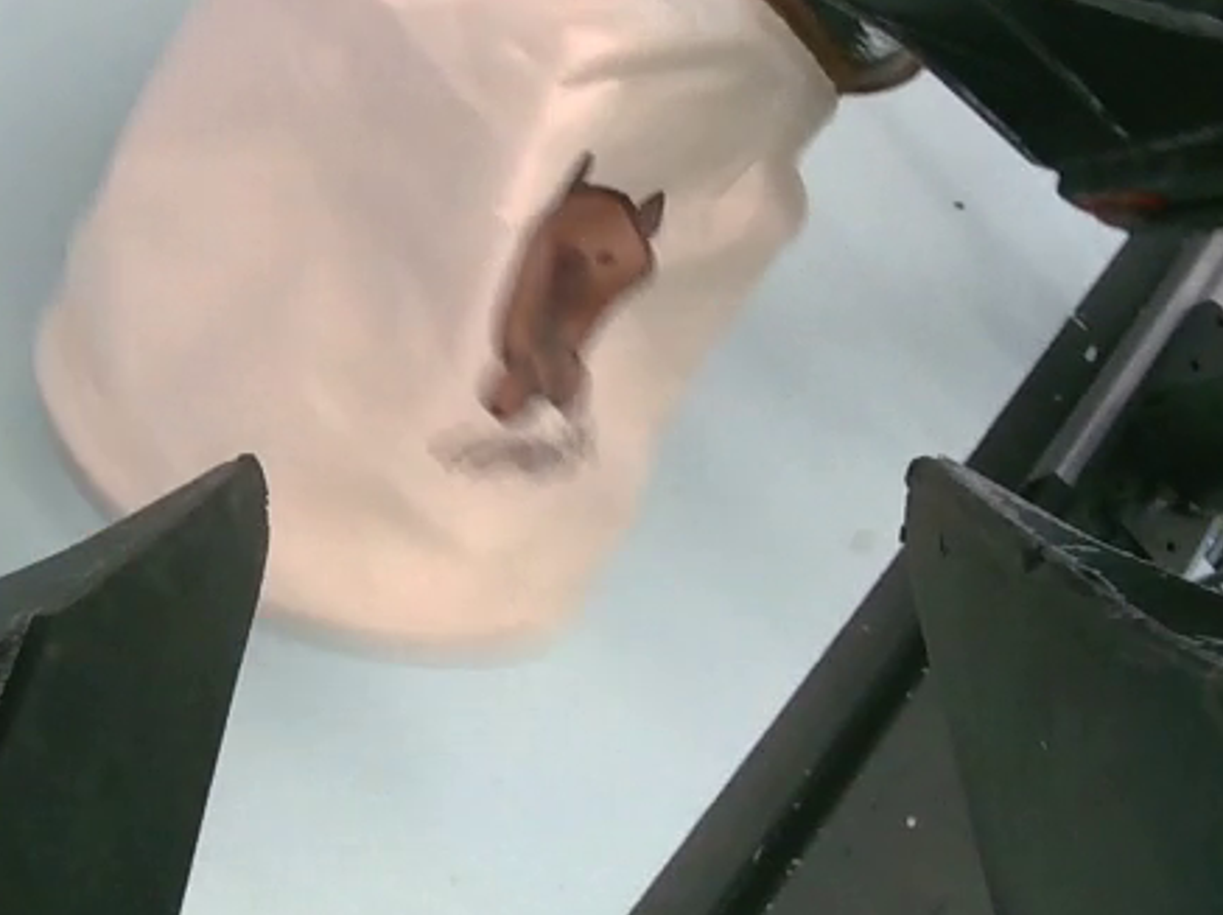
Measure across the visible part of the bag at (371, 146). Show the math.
True size ≈ 15.2 cm
Edges: (170, 53), (733, 315)
Size in pixels = √((733 − 170)² + (315 − 53)²) = 621 px
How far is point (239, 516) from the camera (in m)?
0.14
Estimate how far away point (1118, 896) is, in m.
0.09
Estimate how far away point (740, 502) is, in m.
0.46
